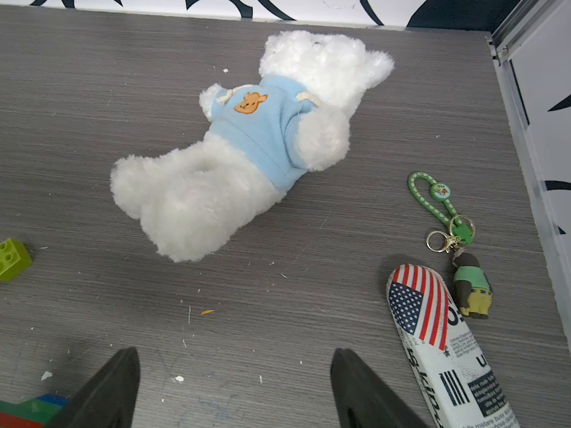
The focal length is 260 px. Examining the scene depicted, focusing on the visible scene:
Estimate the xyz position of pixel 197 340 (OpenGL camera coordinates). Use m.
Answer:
(-0.093, -0.123, -0.266)

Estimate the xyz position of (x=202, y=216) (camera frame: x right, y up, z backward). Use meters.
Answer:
(-0.058, -0.001, -0.176)

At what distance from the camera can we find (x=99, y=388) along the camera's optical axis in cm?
6.6

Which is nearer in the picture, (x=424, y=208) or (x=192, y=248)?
(x=192, y=248)

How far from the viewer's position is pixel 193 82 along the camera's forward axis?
387mm

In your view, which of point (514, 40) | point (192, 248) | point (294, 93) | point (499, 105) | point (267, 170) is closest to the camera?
point (192, 248)

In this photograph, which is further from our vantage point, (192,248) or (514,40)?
(514,40)

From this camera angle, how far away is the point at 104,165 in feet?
1.054

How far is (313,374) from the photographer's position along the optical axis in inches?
10.67

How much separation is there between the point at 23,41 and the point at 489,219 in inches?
29.51

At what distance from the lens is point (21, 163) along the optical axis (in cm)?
30.8

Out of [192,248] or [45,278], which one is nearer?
[192,248]

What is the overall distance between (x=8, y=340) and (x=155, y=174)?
23.3 centimetres

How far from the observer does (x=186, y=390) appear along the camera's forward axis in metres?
0.250

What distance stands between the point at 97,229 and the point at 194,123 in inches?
7.24

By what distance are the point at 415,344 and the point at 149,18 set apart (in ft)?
1.926

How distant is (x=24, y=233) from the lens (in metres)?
0.277

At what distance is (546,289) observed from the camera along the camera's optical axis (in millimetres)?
333

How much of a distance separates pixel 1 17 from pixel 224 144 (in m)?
0.561

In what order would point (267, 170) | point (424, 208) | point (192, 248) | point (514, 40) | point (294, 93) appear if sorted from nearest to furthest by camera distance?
point (192, 248), point (267, 170), point (294, 93), point (424, 208), point (514, 40)

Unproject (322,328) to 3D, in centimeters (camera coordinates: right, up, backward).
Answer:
(3.5, -11.1, -28.7)

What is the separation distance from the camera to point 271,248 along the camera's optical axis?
1.016 feet

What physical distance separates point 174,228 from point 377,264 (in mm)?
233
